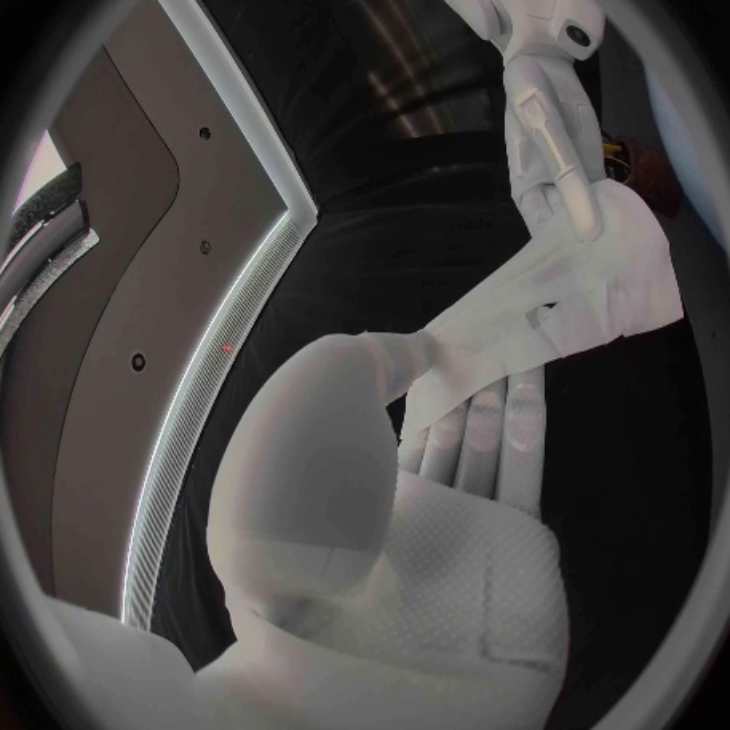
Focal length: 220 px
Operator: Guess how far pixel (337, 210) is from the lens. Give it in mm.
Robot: Somewhere near 1354 millimeters.
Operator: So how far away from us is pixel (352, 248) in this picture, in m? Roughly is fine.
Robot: I'd say 1.06 meters.
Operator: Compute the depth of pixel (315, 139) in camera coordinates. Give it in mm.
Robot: Roughly 1052 millimeters.
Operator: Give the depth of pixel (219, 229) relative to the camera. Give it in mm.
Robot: It's 959 millimeters away.
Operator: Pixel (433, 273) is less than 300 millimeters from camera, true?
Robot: no
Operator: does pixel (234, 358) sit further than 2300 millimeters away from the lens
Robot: no
